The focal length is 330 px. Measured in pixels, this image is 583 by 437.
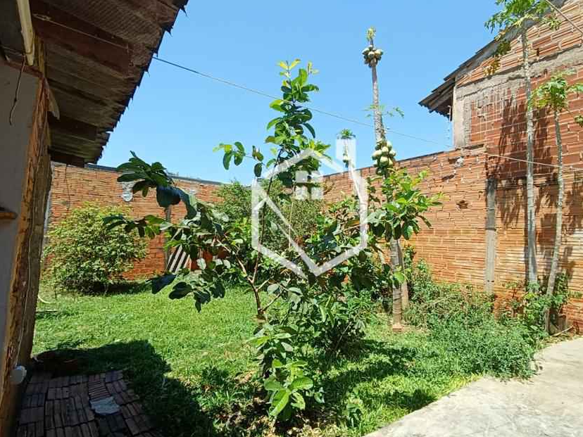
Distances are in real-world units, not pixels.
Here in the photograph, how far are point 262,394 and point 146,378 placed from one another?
1387 millimetres

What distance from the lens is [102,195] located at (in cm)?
1019

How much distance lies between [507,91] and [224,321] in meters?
6.72

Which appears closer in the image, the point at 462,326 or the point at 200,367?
the point at 200,367

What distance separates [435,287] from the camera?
21.0 feet

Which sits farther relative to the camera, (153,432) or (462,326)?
(462,326)

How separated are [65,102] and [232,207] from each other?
8159 mm

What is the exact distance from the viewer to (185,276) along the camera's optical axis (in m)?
2.47

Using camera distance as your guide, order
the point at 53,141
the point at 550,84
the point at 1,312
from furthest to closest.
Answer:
the point at 550,84, the point at 53,141, the point at 1,312

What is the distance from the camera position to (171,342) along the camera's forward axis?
15.8ft

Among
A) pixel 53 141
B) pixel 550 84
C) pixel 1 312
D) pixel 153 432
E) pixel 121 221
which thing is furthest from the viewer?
pixel 550 84

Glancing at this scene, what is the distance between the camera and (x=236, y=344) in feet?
15.3

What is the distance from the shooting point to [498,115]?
19.8ft

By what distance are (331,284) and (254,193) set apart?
39.1 inches

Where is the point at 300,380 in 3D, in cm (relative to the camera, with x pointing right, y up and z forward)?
(6, -107, 216)

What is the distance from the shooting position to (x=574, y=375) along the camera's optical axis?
346 cm

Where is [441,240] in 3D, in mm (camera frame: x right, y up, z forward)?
(3170, -460, 6740)

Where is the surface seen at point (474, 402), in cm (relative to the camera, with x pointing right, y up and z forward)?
(168, -169, 293)

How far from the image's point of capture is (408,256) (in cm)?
722

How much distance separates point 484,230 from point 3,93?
673 cm

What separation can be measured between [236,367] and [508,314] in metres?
4.71

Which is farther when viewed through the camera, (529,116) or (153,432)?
(529,116)

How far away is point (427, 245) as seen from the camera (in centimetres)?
700
